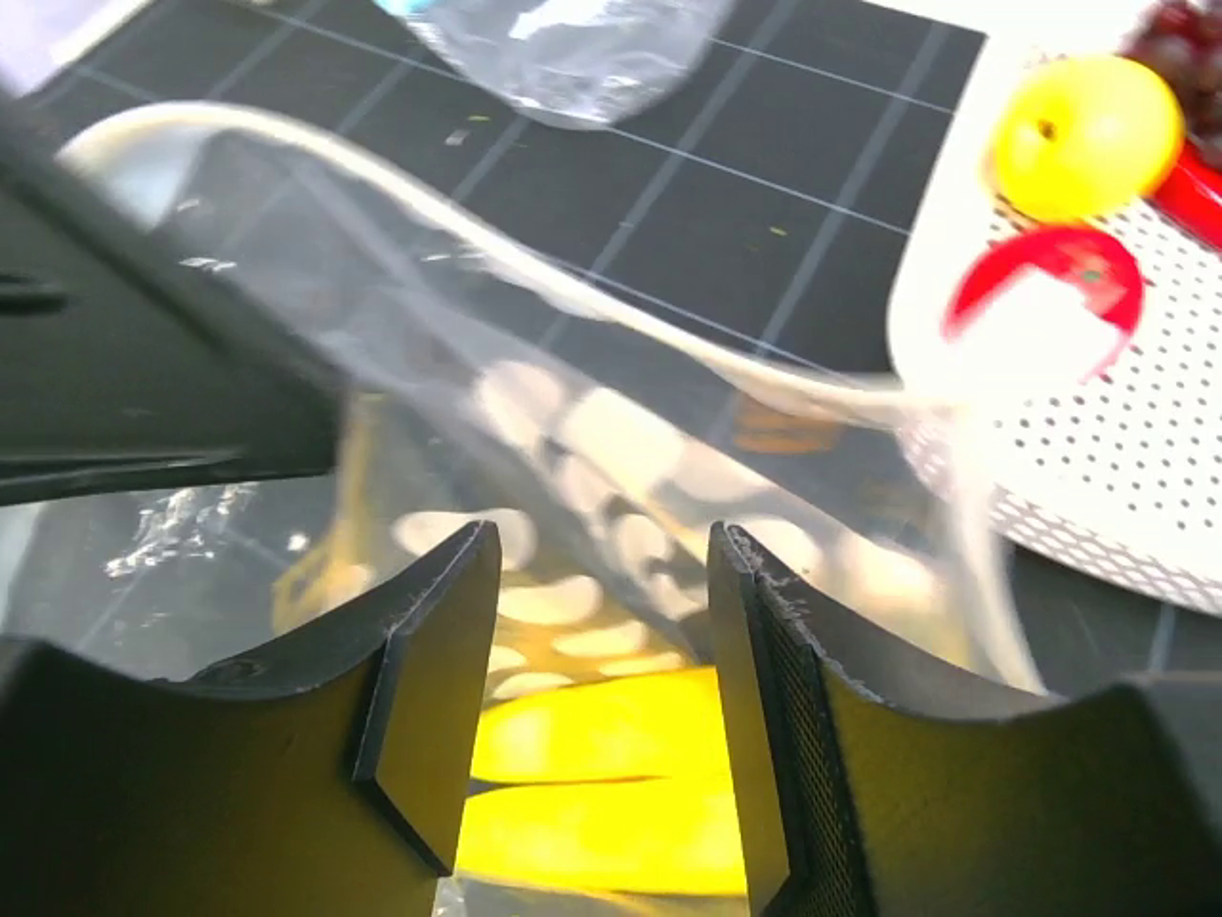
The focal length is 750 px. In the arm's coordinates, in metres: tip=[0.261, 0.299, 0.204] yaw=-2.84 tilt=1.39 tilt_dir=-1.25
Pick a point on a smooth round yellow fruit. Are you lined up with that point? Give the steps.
Smooth round yellow fruit: pixel (1089, 138)
Going straight down, the gripper lands at: (633, 692)
Offset right in the picture ≈ 0.223 m
Offset up in the picture ≈ 0.255 m
Picture right, in the arm's axes = (cos(yaw), sin(yaw)) = (cos(-2.84), sin(-2.84)) = (-0.955, -0.297)
Picture up, in the arm's axes = (-sin(yaw), cos(yaw)) = (0.297, -0.955)
Move = offset right × picture right + offset up × picture up = 0.223 × (-0.955, -0.297) + 0.255 × (0.297, -0.955) = (-0.137, -0.310) m
New position = tip + move = (0.261, 0.299) + (-0.137, -0.310) = (0.124, -0.011) m
Length of the move = √((-0.137)² + (-0.310)²) = 0.339 m
Lined up (within 0.02 m)? 0.339 ≥ 0.02, so no
